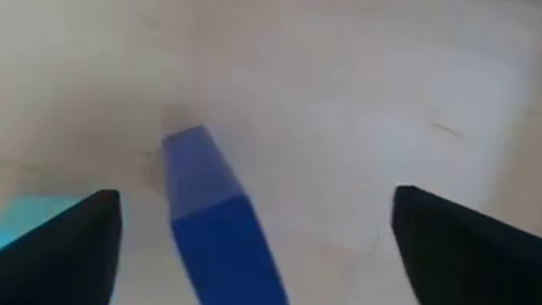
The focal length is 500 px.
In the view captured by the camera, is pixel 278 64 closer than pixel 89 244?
No

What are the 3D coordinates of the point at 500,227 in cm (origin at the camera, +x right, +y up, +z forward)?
(3.9, -1.3, 9.0)

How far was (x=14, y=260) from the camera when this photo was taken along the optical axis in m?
0.069

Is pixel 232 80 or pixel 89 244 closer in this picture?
pixel 89 244

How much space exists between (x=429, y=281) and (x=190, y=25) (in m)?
0.094

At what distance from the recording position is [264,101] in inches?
6.05

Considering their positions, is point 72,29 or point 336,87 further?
point 336,87

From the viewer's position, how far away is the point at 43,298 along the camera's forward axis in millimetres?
69

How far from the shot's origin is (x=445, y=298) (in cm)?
8.9

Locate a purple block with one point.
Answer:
(220,240)

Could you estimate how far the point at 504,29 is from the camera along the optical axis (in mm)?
169

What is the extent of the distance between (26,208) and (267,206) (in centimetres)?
7.5

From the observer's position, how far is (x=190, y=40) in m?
0.144

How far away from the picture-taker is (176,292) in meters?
0.159

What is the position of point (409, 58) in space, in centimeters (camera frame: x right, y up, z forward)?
(4.3, 3.0, 16.2)

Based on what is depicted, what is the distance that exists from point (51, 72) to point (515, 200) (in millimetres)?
160

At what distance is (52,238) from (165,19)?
84 mm

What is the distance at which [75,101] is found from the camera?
140 millimetres
